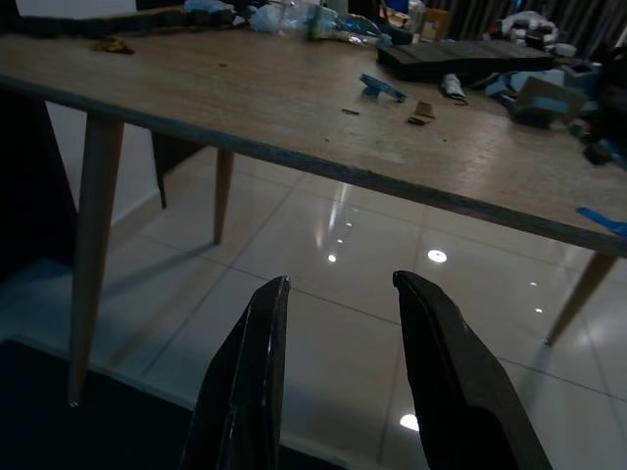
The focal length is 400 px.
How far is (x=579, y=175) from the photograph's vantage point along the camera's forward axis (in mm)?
407

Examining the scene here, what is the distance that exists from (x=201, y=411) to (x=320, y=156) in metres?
0.31

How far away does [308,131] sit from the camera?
0.41 meters

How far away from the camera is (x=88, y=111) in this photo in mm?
418

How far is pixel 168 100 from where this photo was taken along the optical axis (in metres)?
0.43

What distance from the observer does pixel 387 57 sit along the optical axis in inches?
26.02

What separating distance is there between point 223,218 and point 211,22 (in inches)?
24.58

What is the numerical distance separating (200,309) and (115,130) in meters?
0.66

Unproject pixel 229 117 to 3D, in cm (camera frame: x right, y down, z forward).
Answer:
(-8.6, -11.4, 40.8)

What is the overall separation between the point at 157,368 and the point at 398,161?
81.5 centimetres

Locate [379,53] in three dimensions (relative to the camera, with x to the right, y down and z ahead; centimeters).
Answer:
(11.4, -30.6, 69.3)

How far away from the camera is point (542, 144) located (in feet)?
1.54

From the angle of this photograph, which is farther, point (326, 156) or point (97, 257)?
point (97, 257)

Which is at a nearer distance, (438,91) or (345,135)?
(345,135)

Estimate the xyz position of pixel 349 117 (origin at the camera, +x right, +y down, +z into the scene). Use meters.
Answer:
(0.040, -0.127, 0.454)

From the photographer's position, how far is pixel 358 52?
2.433 ft

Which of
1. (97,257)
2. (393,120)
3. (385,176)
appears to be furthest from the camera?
(97,257)

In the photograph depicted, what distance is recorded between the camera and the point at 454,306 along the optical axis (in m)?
0.09

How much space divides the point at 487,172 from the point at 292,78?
29.9 centimetres

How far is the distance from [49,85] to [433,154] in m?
0.41

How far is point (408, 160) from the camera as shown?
383mm

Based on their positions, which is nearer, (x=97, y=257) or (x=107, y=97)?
(x=107, y=97)

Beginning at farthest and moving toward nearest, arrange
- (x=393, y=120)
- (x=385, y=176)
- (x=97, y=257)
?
(x=97, y=257), (x=393, y=120), (x=385, y=176)
